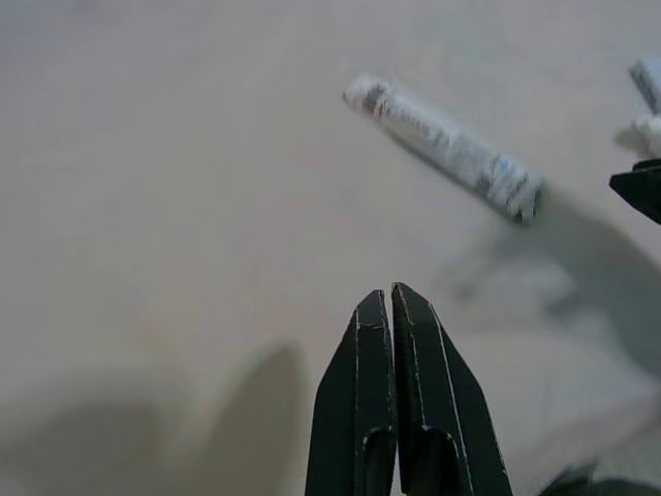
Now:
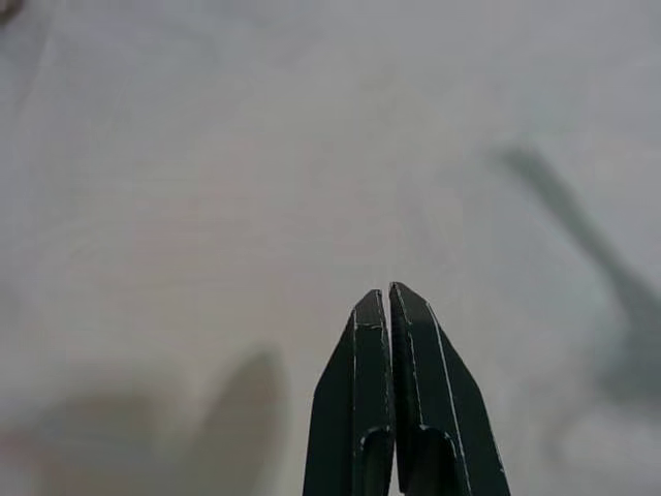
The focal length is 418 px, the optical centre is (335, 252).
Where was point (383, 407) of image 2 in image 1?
on the gripper
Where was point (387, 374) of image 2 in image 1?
on the gripper
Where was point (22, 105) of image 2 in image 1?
out of view
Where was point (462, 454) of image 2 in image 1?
on the gripper
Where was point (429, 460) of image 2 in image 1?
on the gripper
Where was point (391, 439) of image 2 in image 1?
on the gripper
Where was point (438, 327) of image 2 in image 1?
on the gripper
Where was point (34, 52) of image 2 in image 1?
out of view
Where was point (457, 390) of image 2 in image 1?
on the gripper
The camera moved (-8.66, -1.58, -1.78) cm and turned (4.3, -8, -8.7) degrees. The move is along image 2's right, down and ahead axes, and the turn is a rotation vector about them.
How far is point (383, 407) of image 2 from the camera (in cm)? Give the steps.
In image 1: it moves with the camera, so can't triangulate
Estimated depth ≈ 6.8 cm
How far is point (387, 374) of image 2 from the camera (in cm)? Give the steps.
In image 1: it moves with the camera, so can't triangulate
Estimated depth ≈ 7.4 cm
